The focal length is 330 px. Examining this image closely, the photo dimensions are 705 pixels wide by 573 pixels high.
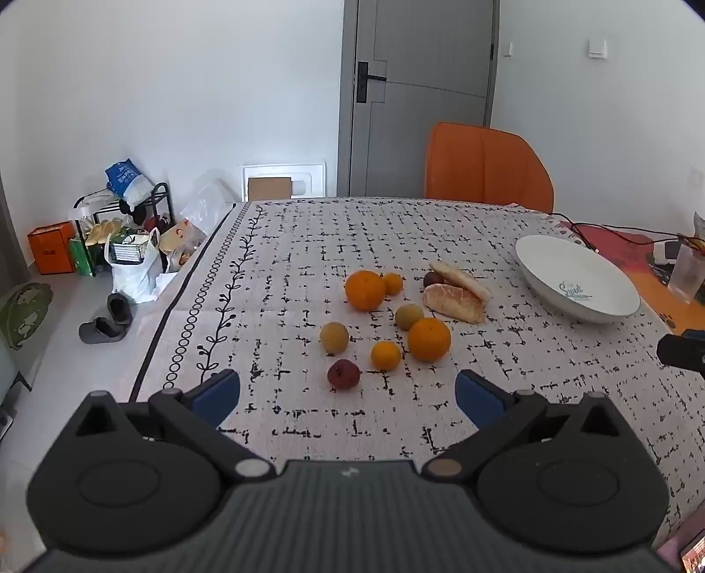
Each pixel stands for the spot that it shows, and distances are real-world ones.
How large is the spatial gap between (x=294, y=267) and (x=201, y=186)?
1.66 m

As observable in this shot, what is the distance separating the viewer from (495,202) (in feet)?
3.07

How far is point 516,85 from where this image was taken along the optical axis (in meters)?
1.32

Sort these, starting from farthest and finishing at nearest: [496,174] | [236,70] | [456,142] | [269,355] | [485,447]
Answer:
[236,70]
[496,174]
[456,142]
[269,355]
[485,447]

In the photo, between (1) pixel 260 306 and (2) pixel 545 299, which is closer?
(1) pixel 260 306

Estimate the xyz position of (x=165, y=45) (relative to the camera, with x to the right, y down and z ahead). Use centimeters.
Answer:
(-101.5, -137.4, 119.5)

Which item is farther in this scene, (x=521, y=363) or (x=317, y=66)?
(x=317, y=66)

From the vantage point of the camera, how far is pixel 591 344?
0.998ft

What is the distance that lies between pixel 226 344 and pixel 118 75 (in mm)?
2026

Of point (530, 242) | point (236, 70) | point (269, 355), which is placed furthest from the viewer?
point (236, 70)

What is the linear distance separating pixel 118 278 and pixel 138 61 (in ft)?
4.15

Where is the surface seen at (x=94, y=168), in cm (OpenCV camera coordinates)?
(-161.9, -80.0, 149.7)

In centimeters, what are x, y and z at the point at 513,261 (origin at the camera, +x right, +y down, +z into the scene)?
(24.9, -5.1, 45.4)

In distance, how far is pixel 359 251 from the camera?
0.44 m

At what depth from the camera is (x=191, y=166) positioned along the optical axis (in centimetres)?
164.8

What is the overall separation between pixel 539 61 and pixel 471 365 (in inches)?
64.80

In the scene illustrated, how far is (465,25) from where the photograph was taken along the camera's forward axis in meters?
1.30

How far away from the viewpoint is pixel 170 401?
81 mm

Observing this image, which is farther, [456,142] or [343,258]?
[456,142]

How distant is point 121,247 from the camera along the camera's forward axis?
1405 mm

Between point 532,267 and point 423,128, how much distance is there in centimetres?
155.4

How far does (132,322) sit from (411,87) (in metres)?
1.96

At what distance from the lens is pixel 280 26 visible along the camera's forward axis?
1263mm
